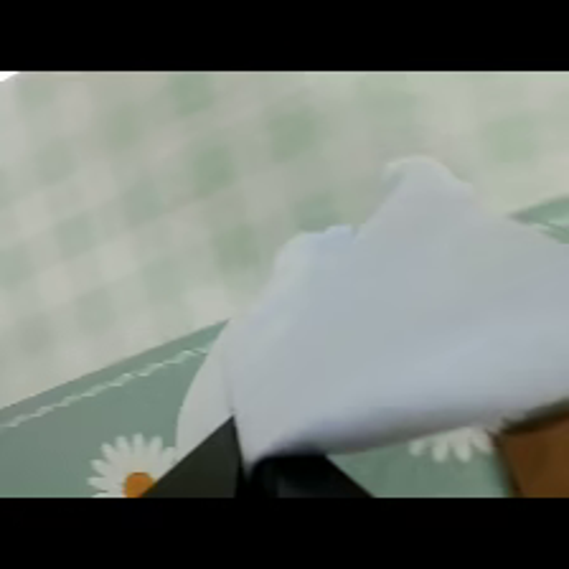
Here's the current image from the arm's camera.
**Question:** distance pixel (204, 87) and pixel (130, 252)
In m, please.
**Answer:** approximately 0.179m

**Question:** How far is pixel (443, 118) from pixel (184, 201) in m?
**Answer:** approximately 0.251m

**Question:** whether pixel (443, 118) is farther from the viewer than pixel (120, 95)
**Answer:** no

